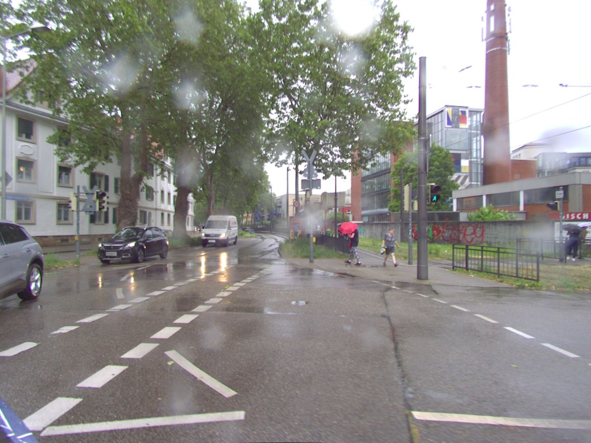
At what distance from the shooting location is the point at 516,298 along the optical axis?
440 inches

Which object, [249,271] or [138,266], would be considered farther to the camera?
[138,266]

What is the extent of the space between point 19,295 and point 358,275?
9.04 metres

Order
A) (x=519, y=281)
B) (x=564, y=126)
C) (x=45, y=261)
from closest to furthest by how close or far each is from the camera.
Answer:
(x=45, y=261)
(x=519, y=281)
(x=564, y=126)

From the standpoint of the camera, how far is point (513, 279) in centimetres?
1156

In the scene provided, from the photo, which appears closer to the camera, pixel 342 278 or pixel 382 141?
pixel 342 278

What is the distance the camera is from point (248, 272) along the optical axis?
12602 millimetres

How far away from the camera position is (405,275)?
41.4ft

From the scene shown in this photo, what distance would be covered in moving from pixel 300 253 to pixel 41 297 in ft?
42.4

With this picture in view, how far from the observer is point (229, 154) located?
26.1m

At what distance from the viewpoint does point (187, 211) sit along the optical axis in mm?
29599

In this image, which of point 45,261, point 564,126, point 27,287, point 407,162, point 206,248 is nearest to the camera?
point 27,287

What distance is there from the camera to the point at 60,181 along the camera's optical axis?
32.8 m

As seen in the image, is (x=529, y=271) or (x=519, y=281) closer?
(x=519, y=281)

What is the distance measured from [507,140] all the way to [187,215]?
46740mm

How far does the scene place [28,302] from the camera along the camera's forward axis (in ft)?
23.6

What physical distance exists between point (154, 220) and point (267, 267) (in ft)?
119

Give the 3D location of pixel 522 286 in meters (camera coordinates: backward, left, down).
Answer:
(-10.36, -6.29, 1.74)

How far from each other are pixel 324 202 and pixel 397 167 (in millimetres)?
30138

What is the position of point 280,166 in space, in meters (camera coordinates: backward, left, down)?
(-24.81, 1.04, -3.61)

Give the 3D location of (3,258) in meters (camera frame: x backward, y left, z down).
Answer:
(-6.25, 5.04, 0.62)

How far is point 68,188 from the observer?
2992 centimetres

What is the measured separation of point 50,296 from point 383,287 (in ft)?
37.9
